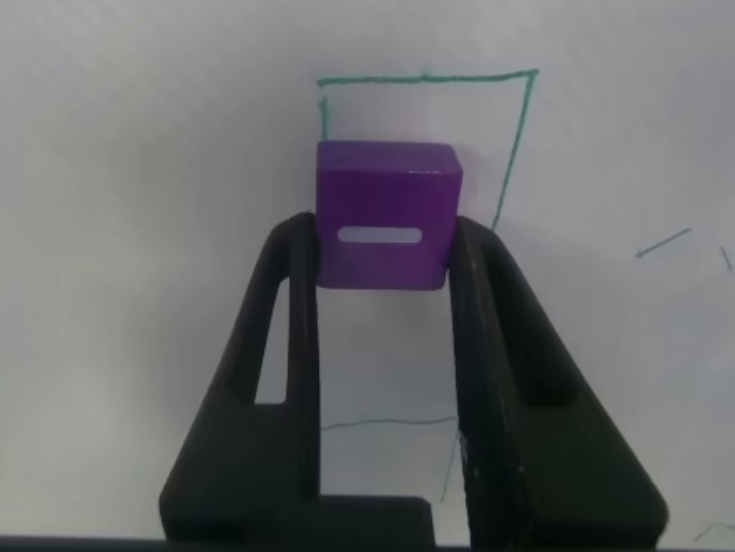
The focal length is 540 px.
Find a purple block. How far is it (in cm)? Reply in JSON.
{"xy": [388, 183], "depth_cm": 11.0}
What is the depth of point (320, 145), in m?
0.119
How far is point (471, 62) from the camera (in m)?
0.114
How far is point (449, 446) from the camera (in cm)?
18.5
